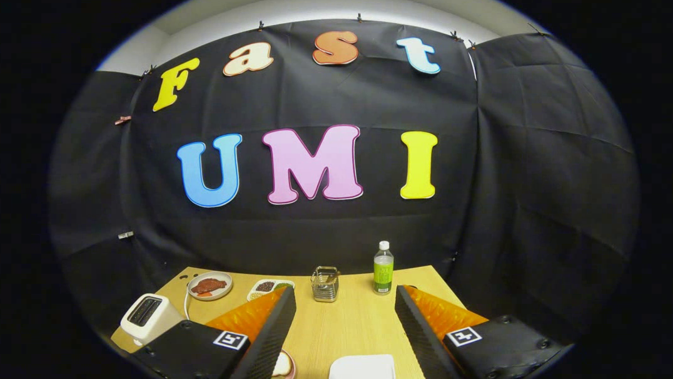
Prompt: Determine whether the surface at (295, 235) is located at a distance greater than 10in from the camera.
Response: yes

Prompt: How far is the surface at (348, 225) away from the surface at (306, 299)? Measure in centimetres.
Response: 36.3cm

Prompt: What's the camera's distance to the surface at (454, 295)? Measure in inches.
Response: 19.9in

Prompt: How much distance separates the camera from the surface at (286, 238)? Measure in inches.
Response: 31.2in

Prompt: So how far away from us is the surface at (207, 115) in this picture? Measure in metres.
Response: 0.719m

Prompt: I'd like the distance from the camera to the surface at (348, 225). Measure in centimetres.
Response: 80.1cm

